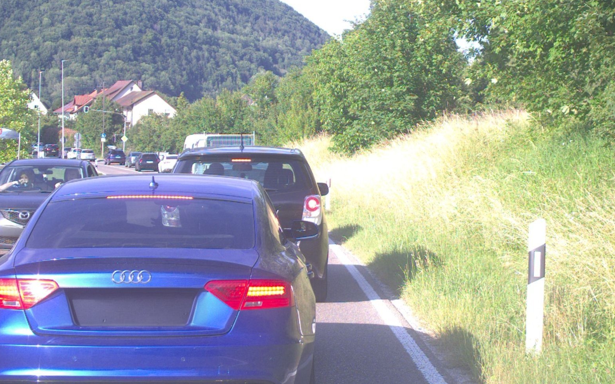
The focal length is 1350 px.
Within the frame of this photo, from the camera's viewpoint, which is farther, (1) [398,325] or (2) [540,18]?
(2) [540,18]

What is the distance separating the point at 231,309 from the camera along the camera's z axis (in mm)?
6448

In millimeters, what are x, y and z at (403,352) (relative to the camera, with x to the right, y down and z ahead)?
(747, 1248, 10575)

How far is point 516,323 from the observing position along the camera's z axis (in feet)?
35.4

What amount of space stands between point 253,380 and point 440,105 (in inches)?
2032

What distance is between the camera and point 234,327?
6501 millimetres

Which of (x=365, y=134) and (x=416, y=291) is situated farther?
(x=365, y=134)

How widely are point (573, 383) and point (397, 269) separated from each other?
8.85 metres

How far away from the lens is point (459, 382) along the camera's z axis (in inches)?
366

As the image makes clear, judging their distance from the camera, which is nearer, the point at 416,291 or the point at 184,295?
the point at 184,295

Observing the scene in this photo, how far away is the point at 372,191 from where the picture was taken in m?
35.9

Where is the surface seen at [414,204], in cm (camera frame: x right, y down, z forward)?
(229, 27, 2904)

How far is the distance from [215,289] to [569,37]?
810 inches

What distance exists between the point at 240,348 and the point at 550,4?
58.9 ft

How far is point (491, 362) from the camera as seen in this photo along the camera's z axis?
939 centimetres

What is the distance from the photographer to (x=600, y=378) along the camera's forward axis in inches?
330

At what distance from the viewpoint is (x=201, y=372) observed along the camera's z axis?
6.40 metres

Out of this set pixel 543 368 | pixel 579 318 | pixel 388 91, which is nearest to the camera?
pixel 543 368

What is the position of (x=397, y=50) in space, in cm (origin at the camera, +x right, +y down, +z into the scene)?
(376, -584, 5606)

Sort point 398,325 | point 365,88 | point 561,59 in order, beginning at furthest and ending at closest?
point 365,88, point 561,59, point 398,325

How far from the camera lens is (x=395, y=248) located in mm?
19159

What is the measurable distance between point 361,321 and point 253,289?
5986 millimetres

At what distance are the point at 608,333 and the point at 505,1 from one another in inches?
551
